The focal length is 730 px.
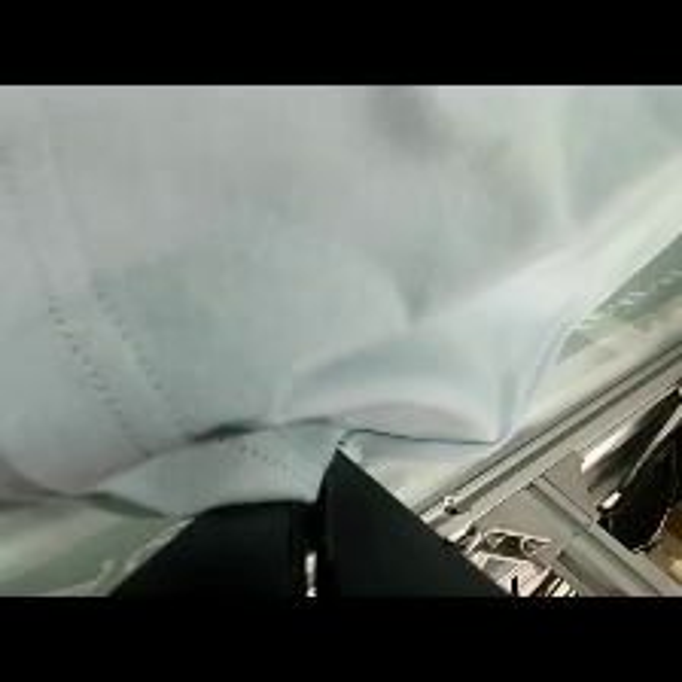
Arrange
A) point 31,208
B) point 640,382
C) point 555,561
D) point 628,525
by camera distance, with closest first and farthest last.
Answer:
point 31,208
point 555,561
point 640,382
point 628,525

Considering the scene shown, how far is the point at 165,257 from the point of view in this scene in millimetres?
100

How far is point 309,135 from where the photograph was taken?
0.335 feet

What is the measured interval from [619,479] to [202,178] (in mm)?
439

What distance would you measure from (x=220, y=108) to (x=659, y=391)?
0.339 meters

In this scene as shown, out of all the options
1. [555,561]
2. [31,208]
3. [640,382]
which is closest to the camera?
[31,208]

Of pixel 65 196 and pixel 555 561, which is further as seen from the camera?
pixel 555 561

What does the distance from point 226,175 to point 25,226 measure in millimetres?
27

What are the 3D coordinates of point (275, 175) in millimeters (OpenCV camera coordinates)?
(-6, -25, 103)

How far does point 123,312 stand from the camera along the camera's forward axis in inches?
4.01

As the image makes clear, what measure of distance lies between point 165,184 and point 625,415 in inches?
12.49

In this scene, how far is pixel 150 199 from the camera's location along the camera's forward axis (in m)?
0.093

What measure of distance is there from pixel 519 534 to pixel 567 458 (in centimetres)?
5.2

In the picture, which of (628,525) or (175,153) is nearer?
(175,153)

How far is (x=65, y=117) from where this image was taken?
8.0 centimetres

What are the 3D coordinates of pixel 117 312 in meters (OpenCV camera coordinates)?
(-0.028, -0.006, 0.101)

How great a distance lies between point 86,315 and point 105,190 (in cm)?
1.8

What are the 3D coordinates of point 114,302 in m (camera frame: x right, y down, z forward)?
(-0.028, -0.007, 0.100)

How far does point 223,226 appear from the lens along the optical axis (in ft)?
0.337

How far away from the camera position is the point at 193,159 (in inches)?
3.67

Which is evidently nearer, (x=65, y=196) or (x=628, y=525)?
(x=65, y=196)

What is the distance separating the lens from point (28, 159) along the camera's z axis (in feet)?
0.268

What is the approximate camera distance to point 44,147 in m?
0.081
